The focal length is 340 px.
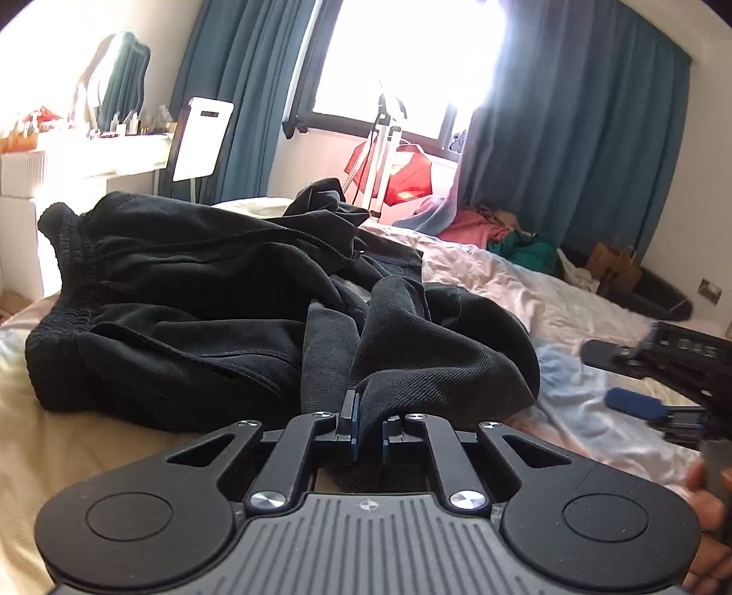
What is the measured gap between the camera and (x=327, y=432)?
102 millimetres

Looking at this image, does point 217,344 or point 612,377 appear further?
point 612,377

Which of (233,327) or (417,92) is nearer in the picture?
(233,327)

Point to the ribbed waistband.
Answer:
(60, 256)

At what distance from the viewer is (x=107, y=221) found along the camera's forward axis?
33.6 cm

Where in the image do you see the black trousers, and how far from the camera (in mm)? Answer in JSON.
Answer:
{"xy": [220, 311], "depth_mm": 329}

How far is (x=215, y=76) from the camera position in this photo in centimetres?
150.9

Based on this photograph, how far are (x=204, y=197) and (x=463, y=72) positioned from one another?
1693mm

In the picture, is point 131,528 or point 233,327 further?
point 233,327

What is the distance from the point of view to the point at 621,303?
114.1 centimetres

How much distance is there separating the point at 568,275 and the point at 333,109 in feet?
5.213

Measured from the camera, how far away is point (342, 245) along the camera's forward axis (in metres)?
0.509

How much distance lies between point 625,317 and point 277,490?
1060 mm

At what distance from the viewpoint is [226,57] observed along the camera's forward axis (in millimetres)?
1464

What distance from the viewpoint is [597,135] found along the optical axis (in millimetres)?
1414

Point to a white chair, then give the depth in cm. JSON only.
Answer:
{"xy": [201, 137], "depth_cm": 119.7}

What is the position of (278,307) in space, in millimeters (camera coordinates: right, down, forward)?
(-99, -12, 360)

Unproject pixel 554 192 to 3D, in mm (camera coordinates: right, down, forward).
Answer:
(1030, -713, 1645)

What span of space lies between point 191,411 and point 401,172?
1.465 meters

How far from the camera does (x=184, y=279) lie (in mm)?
312
